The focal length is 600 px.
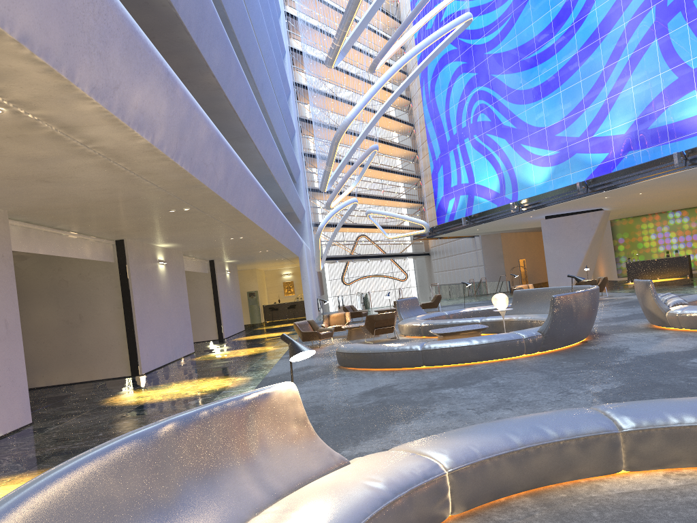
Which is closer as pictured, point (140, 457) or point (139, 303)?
point (140, 457)

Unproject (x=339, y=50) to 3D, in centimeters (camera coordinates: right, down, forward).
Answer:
(-26, -697, 1813)

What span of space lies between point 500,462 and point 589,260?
101 ft

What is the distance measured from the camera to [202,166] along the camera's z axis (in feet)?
30.1

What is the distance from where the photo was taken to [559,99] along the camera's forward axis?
1106 inches

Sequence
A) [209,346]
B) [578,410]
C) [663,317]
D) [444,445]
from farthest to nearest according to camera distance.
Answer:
1. [209,346]
2. [663,317]
3. [578,410]
4. [444,445]

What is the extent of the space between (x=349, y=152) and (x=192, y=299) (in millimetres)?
9778

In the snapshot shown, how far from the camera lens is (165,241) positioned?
16843 mm

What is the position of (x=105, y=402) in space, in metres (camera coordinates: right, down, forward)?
(-4.50, 2.22, 11.16)

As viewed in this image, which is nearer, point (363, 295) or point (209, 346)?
point (209, 346)

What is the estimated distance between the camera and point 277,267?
134 feet

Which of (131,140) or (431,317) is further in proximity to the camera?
(431,317)

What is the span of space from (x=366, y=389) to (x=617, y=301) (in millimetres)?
14161

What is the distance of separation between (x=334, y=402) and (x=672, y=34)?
21003 mm

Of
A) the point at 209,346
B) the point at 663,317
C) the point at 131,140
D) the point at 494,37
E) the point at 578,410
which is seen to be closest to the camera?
the point at 578,410

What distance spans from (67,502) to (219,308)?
24.0 meters

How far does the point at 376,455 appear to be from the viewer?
4001 mm

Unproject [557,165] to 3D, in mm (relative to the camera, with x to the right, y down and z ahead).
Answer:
(9946, -5574, 28760)

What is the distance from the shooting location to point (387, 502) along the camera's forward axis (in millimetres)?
3336

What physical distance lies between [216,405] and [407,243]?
175 ft

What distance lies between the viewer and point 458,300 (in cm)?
3555

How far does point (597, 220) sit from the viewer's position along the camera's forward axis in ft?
104

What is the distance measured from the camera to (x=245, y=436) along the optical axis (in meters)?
3.52
